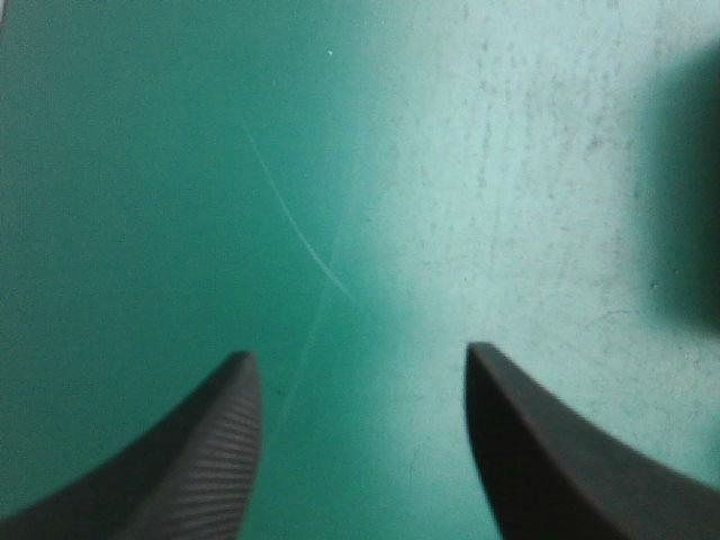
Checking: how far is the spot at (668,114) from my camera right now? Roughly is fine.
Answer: 291 mm
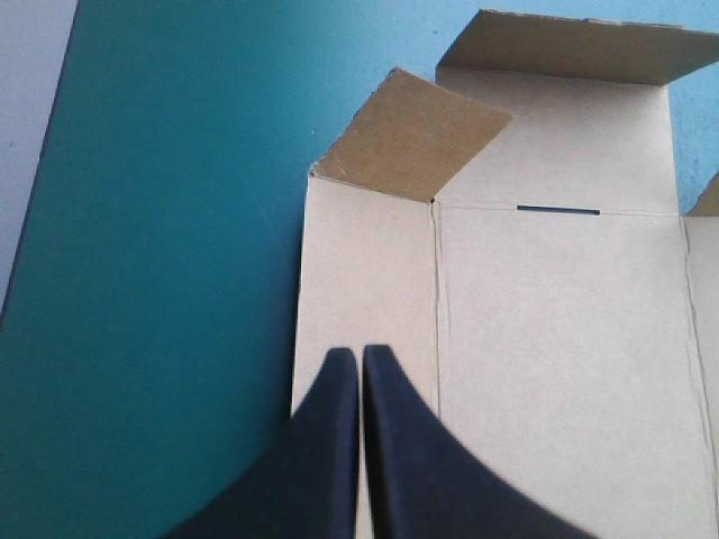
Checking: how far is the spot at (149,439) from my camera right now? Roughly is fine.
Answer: 332 mm
